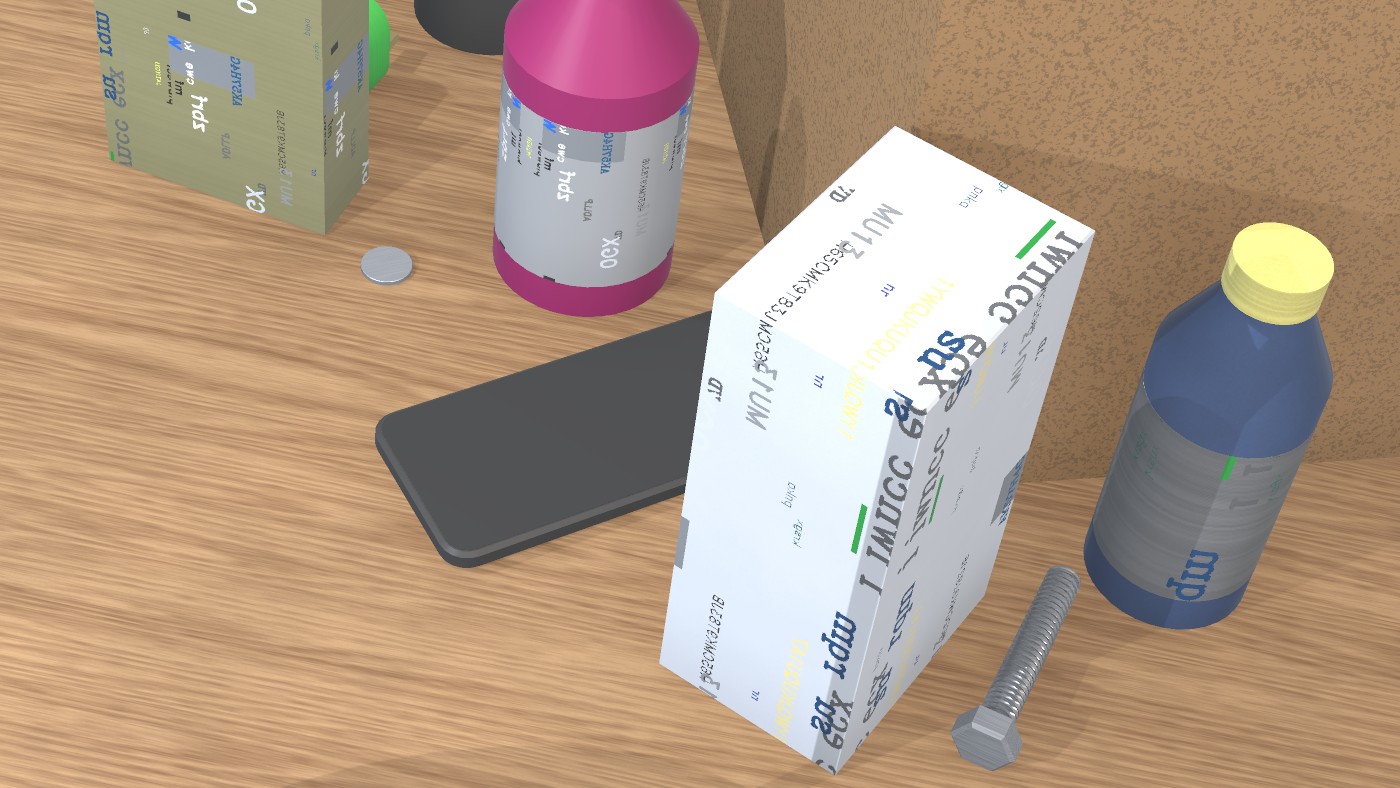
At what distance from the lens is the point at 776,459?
65.6 centimetres

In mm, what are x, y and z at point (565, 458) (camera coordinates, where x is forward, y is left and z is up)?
(794, 45, -22)

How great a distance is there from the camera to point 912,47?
0.686 meters

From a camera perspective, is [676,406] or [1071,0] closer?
[1071,0]

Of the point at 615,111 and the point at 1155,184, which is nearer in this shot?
the point at 1155,184

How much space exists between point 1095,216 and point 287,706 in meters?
0.288

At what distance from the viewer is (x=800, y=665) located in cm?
70.5

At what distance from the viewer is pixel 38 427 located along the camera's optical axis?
0.790 m

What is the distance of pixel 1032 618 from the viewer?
76.2 centimetres

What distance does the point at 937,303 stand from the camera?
25.02 inches

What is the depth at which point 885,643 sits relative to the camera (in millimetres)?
697

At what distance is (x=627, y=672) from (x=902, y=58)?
0.209 meters

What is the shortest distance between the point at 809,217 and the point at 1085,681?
0.659 ft

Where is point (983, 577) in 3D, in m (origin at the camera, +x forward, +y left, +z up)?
(0.767, -0.091, -0.059)

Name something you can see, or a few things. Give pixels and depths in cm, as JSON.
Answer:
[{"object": "bottle", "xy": [1215, 435], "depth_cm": 71.6}, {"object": "phone", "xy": [551, 444], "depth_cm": 79.8}]

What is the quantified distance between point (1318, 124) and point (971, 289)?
145 millimetres

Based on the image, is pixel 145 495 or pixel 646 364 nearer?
pixel 145 495

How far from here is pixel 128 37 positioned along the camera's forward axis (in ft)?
2.737
